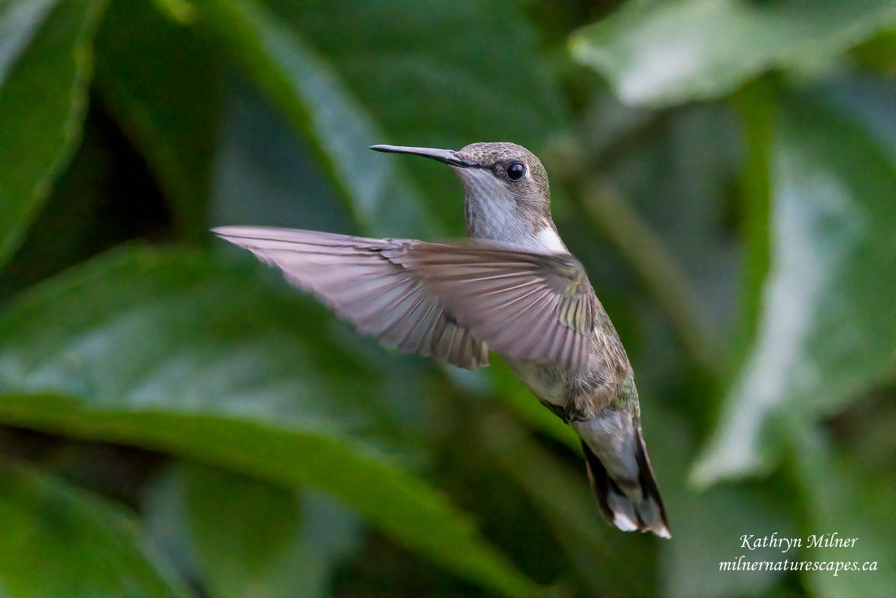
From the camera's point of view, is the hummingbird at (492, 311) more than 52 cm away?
No

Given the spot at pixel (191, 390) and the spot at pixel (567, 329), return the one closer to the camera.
spot at pixel (567, 329)

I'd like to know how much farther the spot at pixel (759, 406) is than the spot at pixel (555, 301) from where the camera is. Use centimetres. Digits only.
8.7

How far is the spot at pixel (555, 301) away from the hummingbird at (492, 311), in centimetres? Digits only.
1.9

